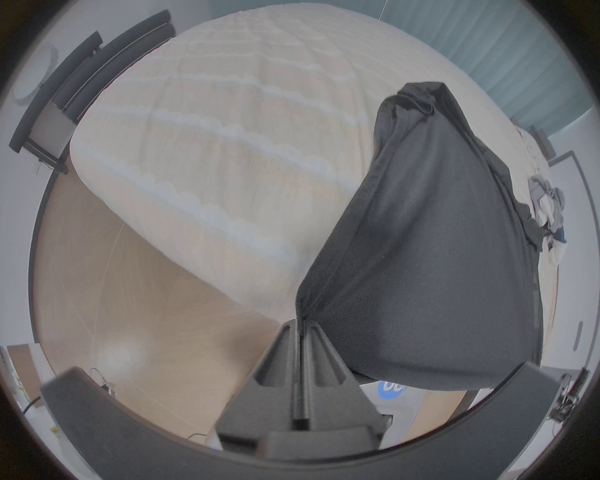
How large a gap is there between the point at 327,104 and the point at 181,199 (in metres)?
0.169

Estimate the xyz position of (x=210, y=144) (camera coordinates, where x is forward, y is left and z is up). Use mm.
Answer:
(120, 79, 84)

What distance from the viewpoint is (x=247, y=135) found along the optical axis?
125 millimetres

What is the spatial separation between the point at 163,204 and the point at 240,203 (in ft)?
0.232

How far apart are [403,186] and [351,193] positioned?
4.8 cm

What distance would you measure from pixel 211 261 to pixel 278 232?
5.5 cm

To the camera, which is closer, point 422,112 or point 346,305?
point 346,305

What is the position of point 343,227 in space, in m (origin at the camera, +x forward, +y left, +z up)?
(0.112, -0.031, 0.008)

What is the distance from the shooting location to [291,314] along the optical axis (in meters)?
0.116

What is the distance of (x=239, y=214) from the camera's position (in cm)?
11.5

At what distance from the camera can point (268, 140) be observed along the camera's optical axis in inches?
4.96

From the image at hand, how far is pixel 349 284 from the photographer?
0.109m

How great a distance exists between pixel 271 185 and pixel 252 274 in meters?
0.068

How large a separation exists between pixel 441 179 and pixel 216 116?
9.20 inches

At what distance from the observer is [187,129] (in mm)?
120

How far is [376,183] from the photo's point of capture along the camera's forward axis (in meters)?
0.118

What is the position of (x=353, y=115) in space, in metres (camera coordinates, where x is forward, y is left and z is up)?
(0.140, -0.057, 0.130)

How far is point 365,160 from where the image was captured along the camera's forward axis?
0.132 m

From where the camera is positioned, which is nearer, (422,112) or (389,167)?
(389,167)

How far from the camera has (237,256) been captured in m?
0.112
